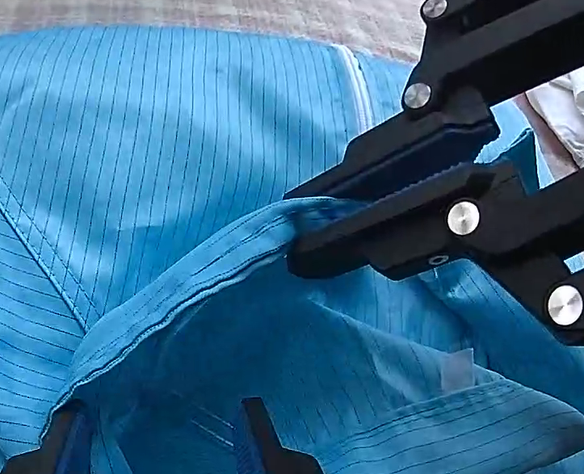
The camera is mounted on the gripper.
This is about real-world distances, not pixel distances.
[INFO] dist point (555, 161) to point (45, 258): 340 mm
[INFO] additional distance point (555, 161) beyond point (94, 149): 178 mm
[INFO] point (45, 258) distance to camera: 132 mm
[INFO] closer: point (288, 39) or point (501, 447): Point (501, 447)
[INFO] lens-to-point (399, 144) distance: 95 mm
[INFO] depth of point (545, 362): 165 mm
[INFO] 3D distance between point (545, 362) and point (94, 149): 177 mm
